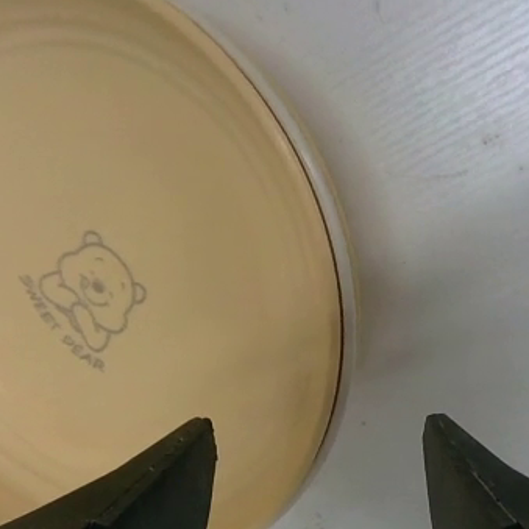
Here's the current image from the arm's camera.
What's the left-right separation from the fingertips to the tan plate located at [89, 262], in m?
0.086 metres to the left.

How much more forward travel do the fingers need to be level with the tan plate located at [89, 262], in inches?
3.5 inches.

